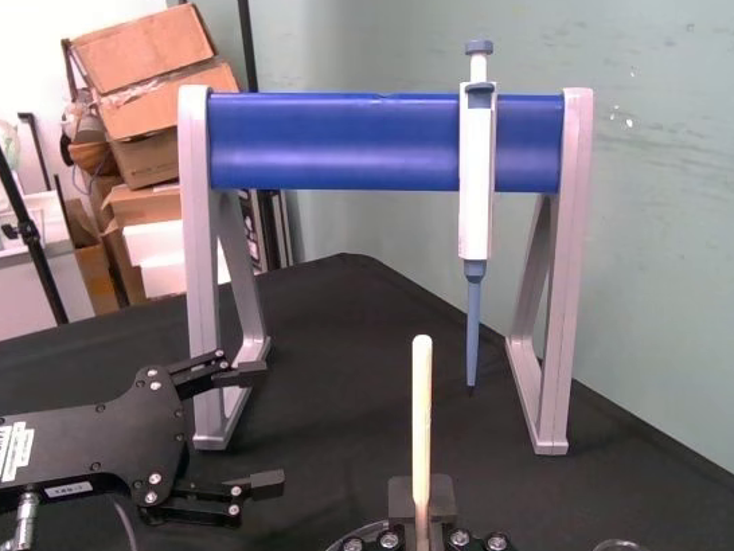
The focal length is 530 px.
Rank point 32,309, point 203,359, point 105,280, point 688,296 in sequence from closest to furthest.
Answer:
1. point 203,359
2. point 688,296
3. point 32,309
4. point 105,280

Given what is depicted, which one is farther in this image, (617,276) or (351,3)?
(351,3)

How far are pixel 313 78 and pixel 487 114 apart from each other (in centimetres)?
112.3

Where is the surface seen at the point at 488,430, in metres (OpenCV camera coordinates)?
(0.106, 0.136, 0.453)

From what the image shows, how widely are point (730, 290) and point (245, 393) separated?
1.905ft

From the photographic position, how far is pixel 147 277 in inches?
63.43

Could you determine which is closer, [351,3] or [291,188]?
[291,188]

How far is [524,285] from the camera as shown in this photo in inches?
20.47

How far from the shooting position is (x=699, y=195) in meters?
0.631

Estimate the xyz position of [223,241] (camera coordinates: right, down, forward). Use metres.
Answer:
(-0.128, -0.030, 0.481)

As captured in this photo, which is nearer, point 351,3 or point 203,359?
point 203,359

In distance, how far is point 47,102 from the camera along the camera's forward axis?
2170 millimetres

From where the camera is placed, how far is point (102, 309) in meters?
2.073

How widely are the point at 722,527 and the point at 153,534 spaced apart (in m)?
0.402

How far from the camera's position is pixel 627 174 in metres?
0.706

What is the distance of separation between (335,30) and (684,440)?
3.555 ft

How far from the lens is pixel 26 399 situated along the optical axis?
0.510m

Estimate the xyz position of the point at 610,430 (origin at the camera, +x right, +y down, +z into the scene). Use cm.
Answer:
(21.4, 13.6, 44.8)

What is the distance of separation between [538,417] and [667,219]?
0.394m

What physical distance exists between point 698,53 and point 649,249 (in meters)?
0.244

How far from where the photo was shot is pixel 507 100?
0.379m

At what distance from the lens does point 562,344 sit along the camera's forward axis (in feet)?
1.314

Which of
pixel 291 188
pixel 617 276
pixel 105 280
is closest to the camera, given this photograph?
pixel 291 188
